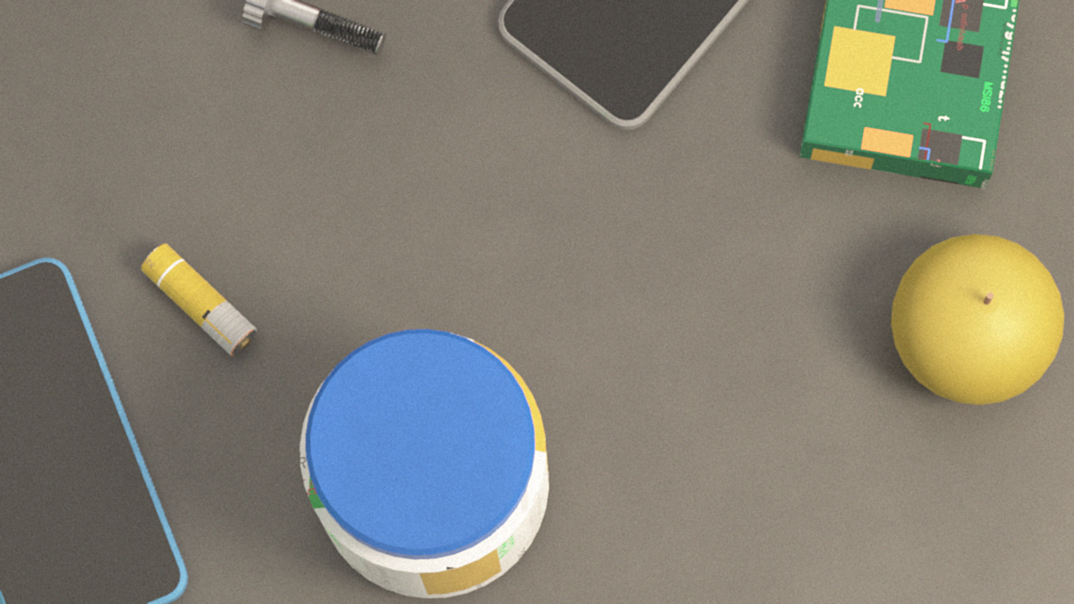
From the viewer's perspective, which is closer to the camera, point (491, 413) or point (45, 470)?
point (491, 413)

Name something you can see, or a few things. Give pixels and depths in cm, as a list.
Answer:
- bolt [313, 22]: 123.7 cm
- battery [199, 299]: 121.4 cm

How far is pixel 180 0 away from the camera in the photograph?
1256mm

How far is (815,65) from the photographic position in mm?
1220

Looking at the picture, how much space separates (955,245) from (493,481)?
20.3 cm

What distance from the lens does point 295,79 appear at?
1.248 meters

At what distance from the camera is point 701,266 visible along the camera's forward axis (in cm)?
122.8

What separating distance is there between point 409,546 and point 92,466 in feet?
0.529

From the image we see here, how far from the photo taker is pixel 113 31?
49.37 inches

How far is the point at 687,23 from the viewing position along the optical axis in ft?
4.073

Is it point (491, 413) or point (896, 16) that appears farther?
point (896, 16)

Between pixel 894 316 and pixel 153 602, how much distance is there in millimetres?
301

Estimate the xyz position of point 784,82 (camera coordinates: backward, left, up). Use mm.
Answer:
(-1244, -98, 87)

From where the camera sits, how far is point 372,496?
1112mm

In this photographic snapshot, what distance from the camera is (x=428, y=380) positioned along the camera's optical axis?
112.1 cm

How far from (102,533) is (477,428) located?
17.3 centimetres

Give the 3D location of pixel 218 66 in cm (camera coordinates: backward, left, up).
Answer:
(-125.0, 12.7, 9.4)
